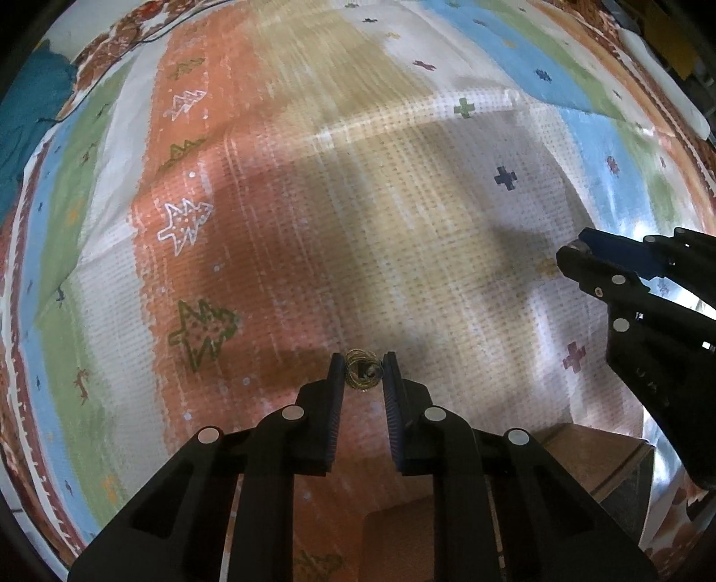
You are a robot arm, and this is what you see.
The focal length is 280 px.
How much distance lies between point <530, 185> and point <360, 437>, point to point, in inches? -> 6.8 in.
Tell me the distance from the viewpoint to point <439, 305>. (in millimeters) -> 130 mm.
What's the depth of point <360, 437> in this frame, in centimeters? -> 12.0 cm.
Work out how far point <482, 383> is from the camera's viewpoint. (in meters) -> 0.124 m.
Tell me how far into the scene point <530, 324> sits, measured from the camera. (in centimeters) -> 12.8 cm.
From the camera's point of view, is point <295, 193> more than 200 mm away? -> Nope.
